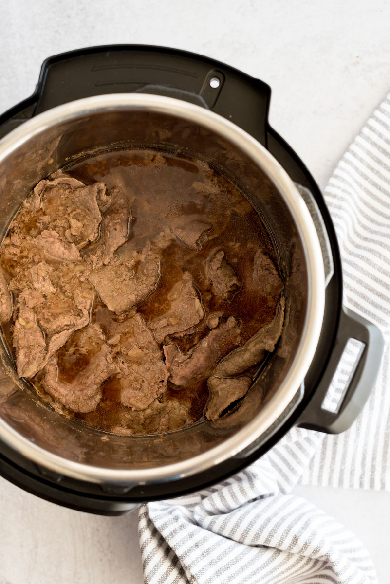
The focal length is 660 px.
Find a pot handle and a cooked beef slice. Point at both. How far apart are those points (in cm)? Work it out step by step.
Pot handle: at (353, 381), depth ≈ 43.6 cm
Cooked beef slice: at (138, 364), depth ≈ 48.9 cm
Difference across the image ≈ 14.6 cm
Depth difference = 48.9 - 43.6 = 5.3 cm
Distance = sqrt(difference across the image^2 + depth difference^2) = sqrt(14.6^2 + 5.3^2) = 15.5 cm
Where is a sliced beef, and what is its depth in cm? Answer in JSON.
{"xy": [47, 320], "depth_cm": 49.1}
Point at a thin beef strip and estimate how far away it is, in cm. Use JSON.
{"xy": [240, 364], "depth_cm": 48.3}
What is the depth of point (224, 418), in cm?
47.7
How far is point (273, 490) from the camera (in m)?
0.505
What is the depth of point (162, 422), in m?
0.491
